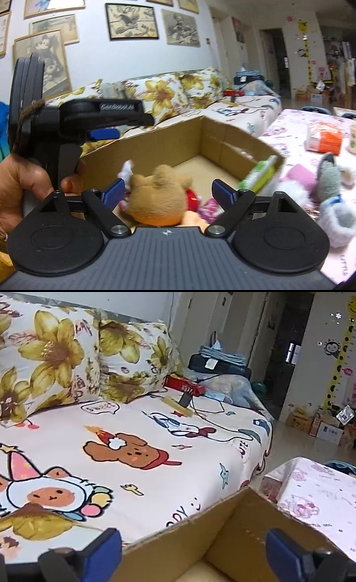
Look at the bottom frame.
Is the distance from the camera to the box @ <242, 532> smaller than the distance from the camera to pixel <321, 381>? Yep
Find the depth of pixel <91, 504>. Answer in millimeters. Estimated at 546 mm.
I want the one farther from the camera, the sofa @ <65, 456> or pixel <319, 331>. Pixel <319, 331> is further.
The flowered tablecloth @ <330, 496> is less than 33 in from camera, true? Yep
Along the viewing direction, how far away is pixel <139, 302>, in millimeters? About 1622 mm.
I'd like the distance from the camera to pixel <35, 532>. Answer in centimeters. Around 32.5 cm.
